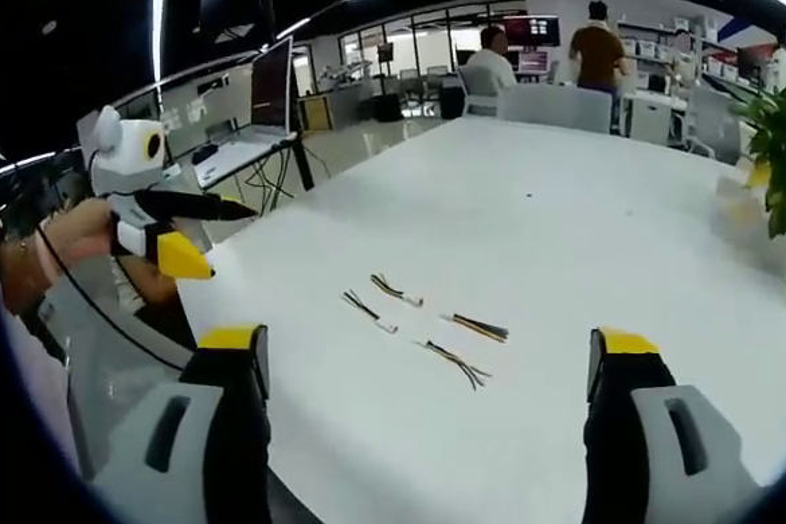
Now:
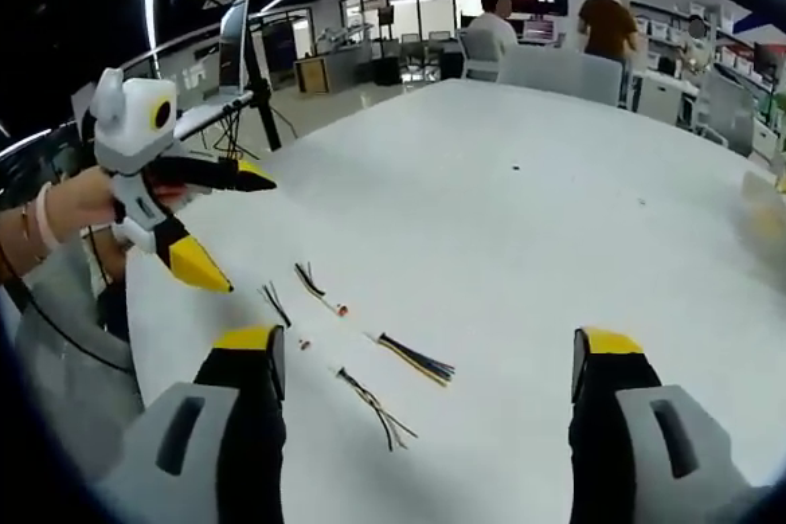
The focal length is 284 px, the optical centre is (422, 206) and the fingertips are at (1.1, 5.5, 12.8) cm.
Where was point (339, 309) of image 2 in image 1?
[418, 301]
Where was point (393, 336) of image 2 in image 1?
[462, 315]
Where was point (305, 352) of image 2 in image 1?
[395, 334]
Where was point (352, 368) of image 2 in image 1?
[436, 340]
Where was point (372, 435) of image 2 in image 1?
[458, 382]
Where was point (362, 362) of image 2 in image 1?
[443, 335]
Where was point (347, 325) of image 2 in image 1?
[425, 312]
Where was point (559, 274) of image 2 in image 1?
[574, 270]
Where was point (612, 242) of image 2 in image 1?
[611, 244]
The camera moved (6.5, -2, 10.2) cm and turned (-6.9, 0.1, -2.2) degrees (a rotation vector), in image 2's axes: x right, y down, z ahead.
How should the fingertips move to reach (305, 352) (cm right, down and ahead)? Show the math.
Match in image 1: (395, 334)
Lens distortion: too large to triangulate
Estimated depth: about 20.5 cm
Right of the camera: about -10.1 cm
Down from the camera: about 12.6 cm
From the fingertips = (right, down, depth) - fingertips = (-10.1, 12.6, 20.5) - (1.1, 5.5, 12.8) = (-11.2, 7.1, 7.7) cm
Would the fingertips close on that exact spot? no
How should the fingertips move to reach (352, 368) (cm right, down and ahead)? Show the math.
Match in image 1: (436, 340)
Lens distortion: too large to triangulate
Estimated depth: about 19.4 cm
Right of the camera: about -5.6 cm
Down from the camera: about 12.9 cm
From the fingertips = (right, down, depth) - fingertips = (-5.6, 12.9, 19.4) - (1.1, 5.5, 12.8) = (-6.7, 7.4, 6.6) cm
Would the fingertips close on that exact spot? no
